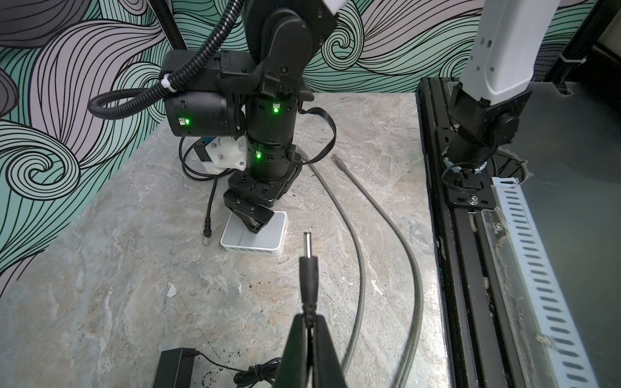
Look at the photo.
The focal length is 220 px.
Query: The spot at column 94, row 289 is how far from the camera? Give it in m. Use a full sentence.
Result: The spot at column 94, row 289 lies at roughly 0.366 m from the camera.
Query: depth check: the spot at column 185, row 157 beyond the spot at column 230, row 61?
Result: Yes
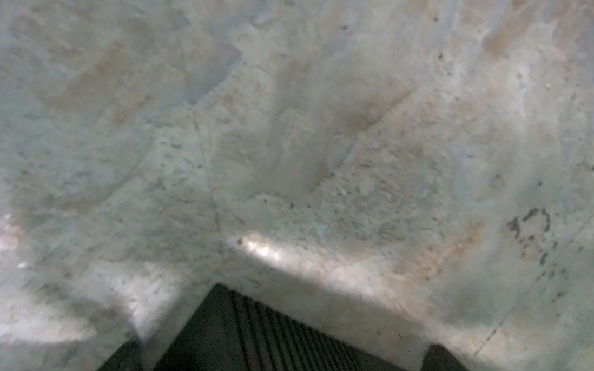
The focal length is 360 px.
Query: The spot at column 451, row 297 is how far from the camera? Give it in m. Use a full sentence.
Result: The spot at column 451, row 297 lies at roughly 0.133 m from the camera.
Query: depth check: the spot at column 225, row 297 beyond the spot at column 113, row 35?
Result: Yes
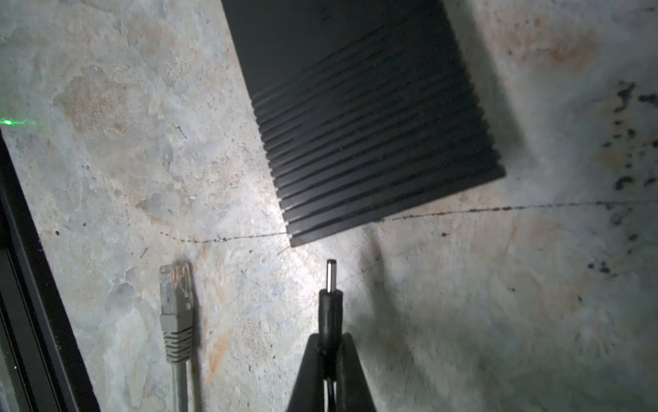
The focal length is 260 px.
Query: The spot at column 508, row 351 is how far from the camera? Give it in m. Use a full sentence.
Result: The spot at column 508, row 351 lies at roughly 0.094 m from the camera.
Query: depth check: the spot at column 623, row 164 beyond the spot at column 121, row 390?
Result: No
